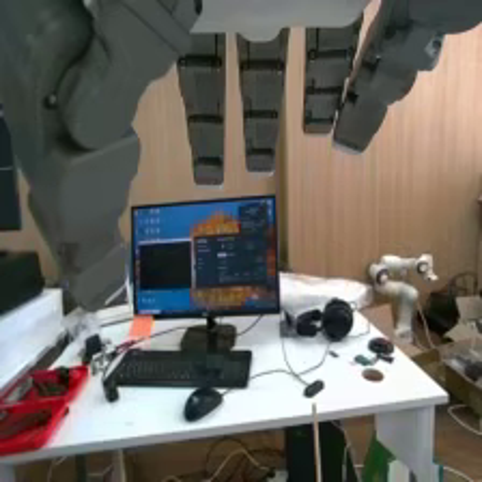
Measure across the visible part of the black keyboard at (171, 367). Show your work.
True size ≈ 41.7 cm
Edge pixels: (117, 367), (248, 367)
Apparent size = 248 - 117 = 131 px
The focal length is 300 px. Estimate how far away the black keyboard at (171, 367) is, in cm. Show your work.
Depth = focal length · true size / apparent size = 300 · 41.7 / 131 = 95.5 cm
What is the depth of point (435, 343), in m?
2.655
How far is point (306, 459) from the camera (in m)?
1.015
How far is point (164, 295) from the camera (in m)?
1.077
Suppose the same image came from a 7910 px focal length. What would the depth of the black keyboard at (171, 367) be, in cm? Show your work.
Depth = focal length · true size / apparent size = 7910 · 41.7 / 131 = 2517.9 cm
